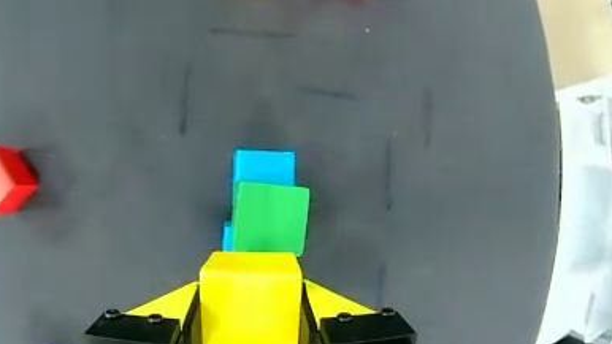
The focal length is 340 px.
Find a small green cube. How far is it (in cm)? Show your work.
Position in the image: (271, 211)
Edge pixels: (234, 215), (306, 222)
Apparent size = sqrt((306 - 234)^2 + (222 - 215)^2) = 72 px
Actual size: about 3.0 cm
Depth = focal length * actual size / apparent size = 340 * 3.0 / 72 = 14.2 cm
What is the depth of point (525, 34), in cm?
23.0
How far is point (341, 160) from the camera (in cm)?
20.0
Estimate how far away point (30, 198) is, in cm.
17.5
